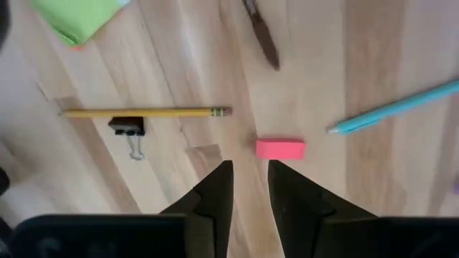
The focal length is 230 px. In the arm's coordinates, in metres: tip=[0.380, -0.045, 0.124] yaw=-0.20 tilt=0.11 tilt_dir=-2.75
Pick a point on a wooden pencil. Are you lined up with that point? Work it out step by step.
Wooden pencil: pixel (143, 112)
Spot straight below the gripper: (254, 98)
Offset right in the picture ≈ -0.113 m
Offset up in the picture ≈ -0.016 m
Picture right, in the arm's axes = (cos(yaw), sin(yaw)) = (cos(-0.20), sin(-0.20)) = (0.980, -0.199)
Picture up, in the arm's axes = (-sin(yaw), cos(yaw)) = (0.199, 0.980)
Move = offset right × picture right + offset up × picture up = -0.113 × (0.980, -0.199) + (-0.016) × (0.199, 0.980) = (-0.114, 0.007) m
New position = tip + move = (0.380, -0.045) + (-0.114, 0.007) = (0.266, -0.038) m
Length of the move = √((-0.114)² + 0.007²) = 0.114 m
Lined up (within 0.02 m)? 0.114 ≥ 0.02, so no
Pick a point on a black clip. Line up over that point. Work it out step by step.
Black clip: pixel (128, 128)
Spot straight below the gripper: (254, 98)
Offset right in the picture ≈ -0.132 m
Offset up in the picture ≈ -0.034 m
Picture right, in the arm's axes = (cos(yaw), sin(yaw)) = (cos(-0.20), sin(-0.20)) = (0.980, -0.199)
Picture up, in the arm's axes = (-sin(yaw), cos(yaw)) = (0.199, 0.980)
Move = offset right × picture right + offset up × picture up = -0.132 × (0.980, -0.199) + (-0.034) × (0.199, 0.980) = (-0.136, -0.007) m
New position = tip + move = (0.380, -0.045) + (-0.136, -0.007) = (0.244, -0.052) m
Length of the move = √((-0.136)² + (-0.007)²) = 0.136 m
Lined up before the move (within 0.02 m)? 0.136 ≥ 0.02, so no
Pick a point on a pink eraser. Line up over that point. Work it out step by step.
Pink eraser: pixel (280, 149)
Spot straight below the gripper: (254, 98)
Offset right in the picture ≈ 0.030 m
Offset up in the picture ≈ -0.053 m
Picture right, in the arm's axes = (cos(yaw), sin(yaw)) = (cos(-0.20), sin(-0.20)) = (0.980, -0.199)
Picture up, in the arm's axes = (-sin(yaw), cos(yaw)) = (0.199, 0.980)
Move = offset right × picture right + offset up × picture up = 0.030 × (0.980, -0.199) + (-0.053) × (0.199, 0.980) = (0.019, -0.058) m
New position = tip + move = (0.380, -0.045) + (0.019, -0.058) = (0.399, -0.103) m
Length of the move = √(0.019² + (-0.058)²) = 0.061 m
Lined up before the move (within 0.02 m)? 0.061 ≥ 0.02, so no
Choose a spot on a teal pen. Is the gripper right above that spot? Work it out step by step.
Teal pen: pixel (394, 107)
Spot straight below the gripper: (254, 98)
Offset right in the picture ≈ 0.132 m
Offset up in the picture ≈ -0.005 m
Picture right, in the arm's axes = (cos(yaw), sin(yaw)) = (cos(-0.20), sin(-0.20)) = (0.980, -0.199)
Picture up, in the arm's axes = (-sin(yaw), cos(yaw)) = (0.199, 0.980)
Move = offset right × picture right + offset up × picture up = 0.132 × (0.980, -0.199) + (-0.005) × (0.199, 0.980) = (0.128, -0.031) m
New position = tip + move = (0.380, -0.045) + (0.128, -0.031) = (0.508, -0.076) m
Length of the move = √(0.128² + (-0.031)²) = 0.132 m
Lined up (within 0.02 m)? 0.132 ≥ 0.02, so no
